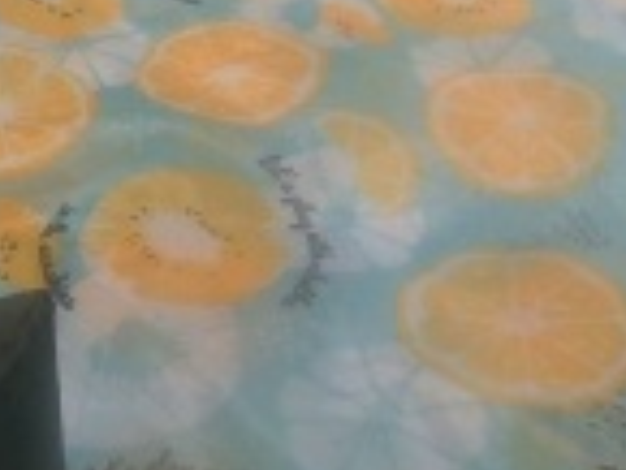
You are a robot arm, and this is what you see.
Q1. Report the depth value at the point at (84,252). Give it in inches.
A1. 8.9 inches

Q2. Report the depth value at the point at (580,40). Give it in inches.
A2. 11.9 inches

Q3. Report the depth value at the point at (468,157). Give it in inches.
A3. 10.3 inches

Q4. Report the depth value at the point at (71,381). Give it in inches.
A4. 8.0 inches

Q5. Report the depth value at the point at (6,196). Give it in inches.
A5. 9.3 inches

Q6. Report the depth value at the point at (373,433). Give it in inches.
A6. 7.8 inches

